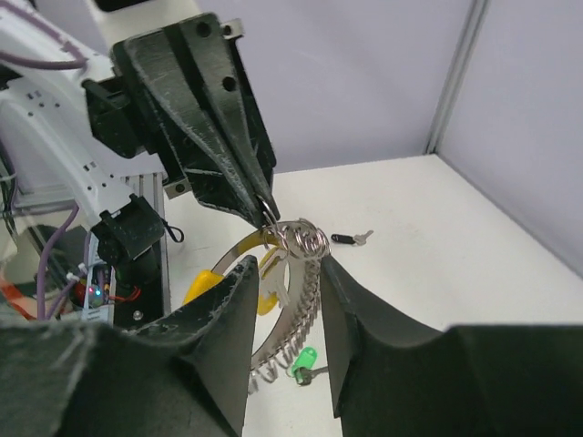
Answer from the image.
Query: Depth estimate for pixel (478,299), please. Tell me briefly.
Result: Pixel (478,299) sits 58.4 cm from the camera.
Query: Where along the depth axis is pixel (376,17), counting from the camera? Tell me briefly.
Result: Pixel (376,17) lies at roughly 73.1 cm from the camera.
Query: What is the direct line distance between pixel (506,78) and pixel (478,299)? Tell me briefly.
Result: distance from pixel (506,78) to pixel (478,299) is roughly 48.2 cm
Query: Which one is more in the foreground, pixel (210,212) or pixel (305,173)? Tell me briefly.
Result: Pixel (210,212) and pixel (305,173) differ in depth, and the closer of them is pixel (210,212).
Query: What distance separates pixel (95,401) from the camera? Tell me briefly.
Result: From where the picture was taken, pixel (95,401) is about 3.2 cm away.
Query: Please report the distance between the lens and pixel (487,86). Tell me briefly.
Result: The camera sees pixel (487,86) at a depth of 79.0 cm.
